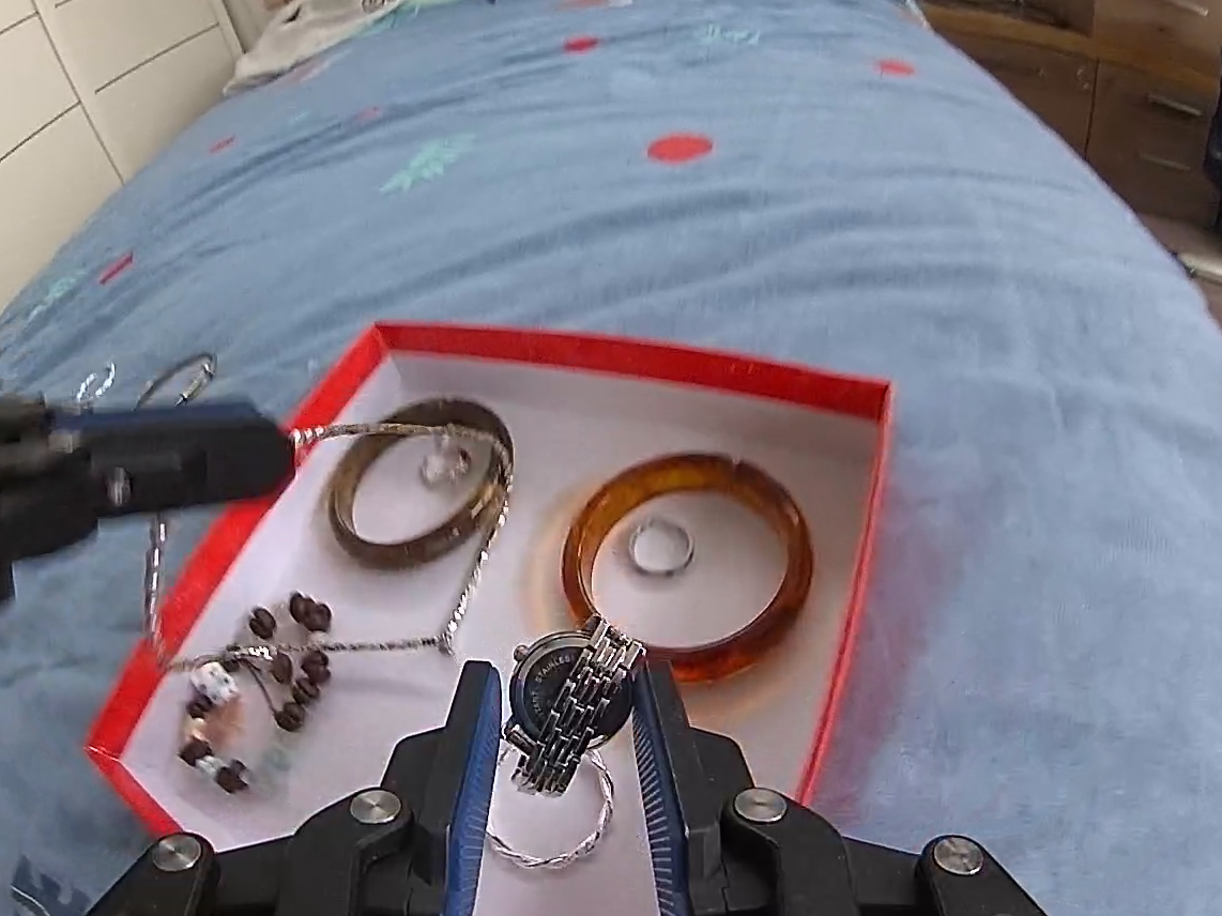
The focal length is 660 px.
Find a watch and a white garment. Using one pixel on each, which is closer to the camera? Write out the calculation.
Watch: pixel (571, 701), depth ≈ 11.5 cm
White garment: pixel (334, 11), depth ≈ 107.0 cm
Compare the depths: 11.5 < 107.0
Answer: watch
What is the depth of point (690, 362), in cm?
20.6
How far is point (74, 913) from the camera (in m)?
0.166
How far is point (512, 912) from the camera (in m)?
0.151
